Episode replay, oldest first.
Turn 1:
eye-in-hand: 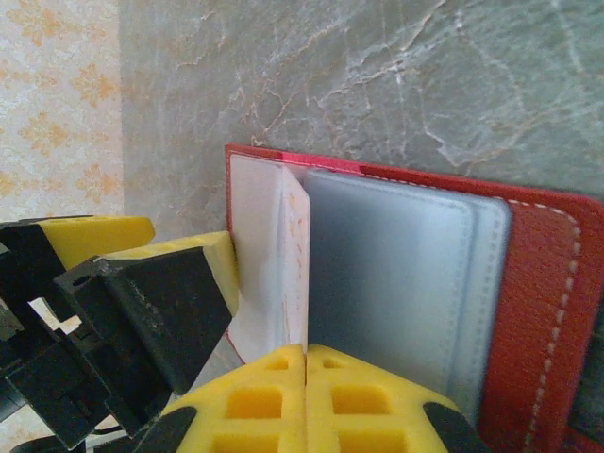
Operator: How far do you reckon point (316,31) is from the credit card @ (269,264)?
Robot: 0.088 meters
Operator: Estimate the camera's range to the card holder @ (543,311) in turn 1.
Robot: 0.066 meters
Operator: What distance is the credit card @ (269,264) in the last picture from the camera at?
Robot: 0.152 meters
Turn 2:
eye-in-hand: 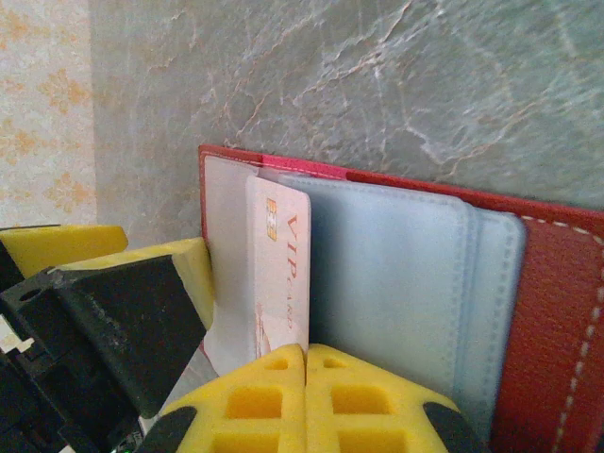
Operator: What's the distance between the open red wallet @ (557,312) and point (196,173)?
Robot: 0.169 meters
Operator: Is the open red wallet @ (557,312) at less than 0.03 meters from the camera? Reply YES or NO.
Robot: NO
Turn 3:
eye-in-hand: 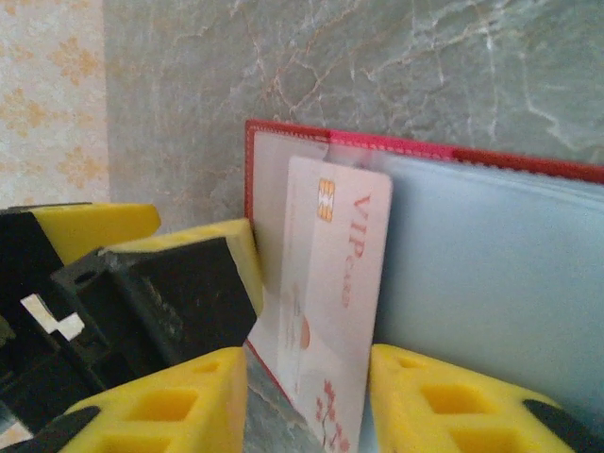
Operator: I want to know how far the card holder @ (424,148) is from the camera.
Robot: 0.090 meters
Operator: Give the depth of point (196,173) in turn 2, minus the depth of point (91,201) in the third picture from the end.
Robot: -0.364 meters
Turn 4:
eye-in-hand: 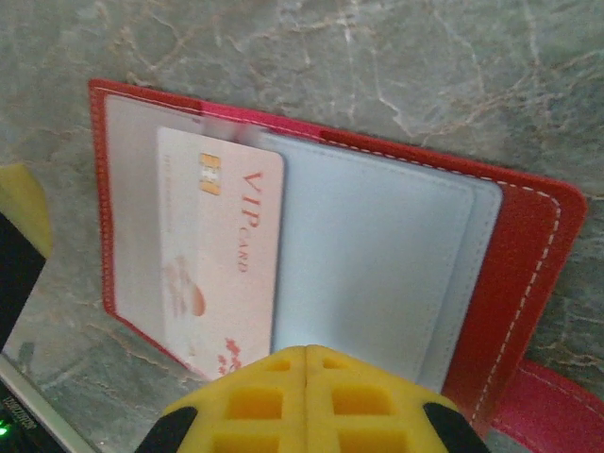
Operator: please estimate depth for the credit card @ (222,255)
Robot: 0.126 meters
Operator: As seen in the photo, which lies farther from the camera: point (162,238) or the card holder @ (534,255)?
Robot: Point (162,238)
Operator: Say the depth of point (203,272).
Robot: 0.135 meters
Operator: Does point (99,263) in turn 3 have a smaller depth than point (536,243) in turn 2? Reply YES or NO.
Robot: NO
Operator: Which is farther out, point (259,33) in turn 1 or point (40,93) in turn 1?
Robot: Point (40,93) in turn 1
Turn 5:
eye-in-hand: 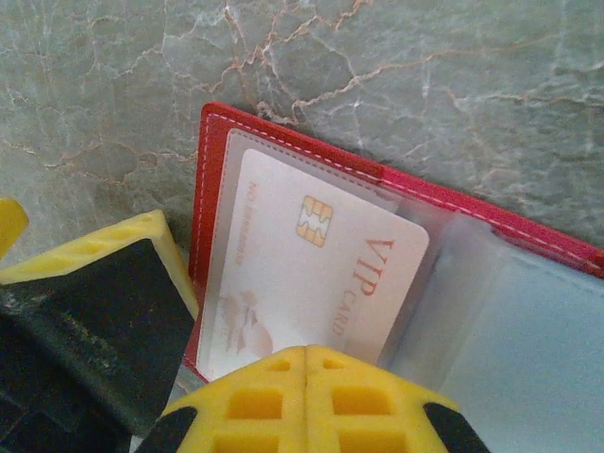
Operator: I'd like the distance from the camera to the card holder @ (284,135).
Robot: 0.097 meters
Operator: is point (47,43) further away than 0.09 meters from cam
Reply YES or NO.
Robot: YES
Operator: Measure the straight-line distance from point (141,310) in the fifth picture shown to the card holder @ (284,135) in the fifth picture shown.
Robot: 0.060 meters
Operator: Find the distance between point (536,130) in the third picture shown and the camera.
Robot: 0.071 meters
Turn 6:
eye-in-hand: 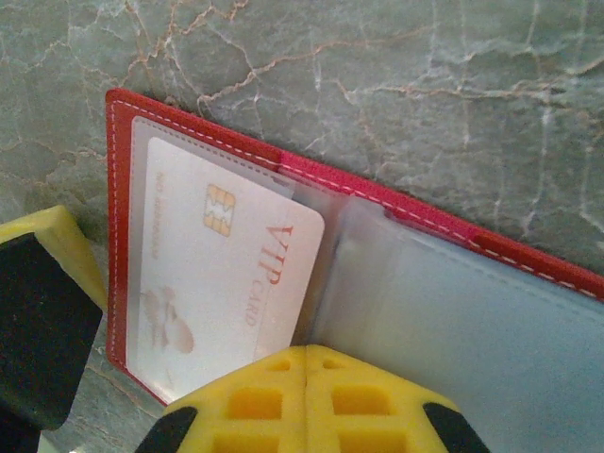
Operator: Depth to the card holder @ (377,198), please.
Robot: 0.075 meters
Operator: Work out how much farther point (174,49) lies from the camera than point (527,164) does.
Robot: 0.031 meters
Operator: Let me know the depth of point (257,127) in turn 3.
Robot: 0.158 meters
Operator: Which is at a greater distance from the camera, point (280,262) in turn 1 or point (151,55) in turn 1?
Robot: Point (151,55) in turn 1
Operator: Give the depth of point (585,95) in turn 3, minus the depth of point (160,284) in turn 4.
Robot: -0.089 meters
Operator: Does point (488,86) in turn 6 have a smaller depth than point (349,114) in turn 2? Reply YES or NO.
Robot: YES
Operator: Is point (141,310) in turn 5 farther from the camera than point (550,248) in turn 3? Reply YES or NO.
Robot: YES
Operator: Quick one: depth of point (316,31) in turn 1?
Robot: 0.123 meters
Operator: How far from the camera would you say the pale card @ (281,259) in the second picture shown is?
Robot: 0.103 meters
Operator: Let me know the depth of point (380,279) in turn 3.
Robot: 0.094 meters
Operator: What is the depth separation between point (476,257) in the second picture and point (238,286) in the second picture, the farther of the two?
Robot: 0.079 meters
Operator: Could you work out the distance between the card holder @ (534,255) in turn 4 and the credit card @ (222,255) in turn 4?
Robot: 0.091 meters
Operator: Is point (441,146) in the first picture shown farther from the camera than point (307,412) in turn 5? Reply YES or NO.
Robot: YES
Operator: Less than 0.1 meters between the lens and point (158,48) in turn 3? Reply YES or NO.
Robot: NO
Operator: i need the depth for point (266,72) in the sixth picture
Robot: 0.083 meters
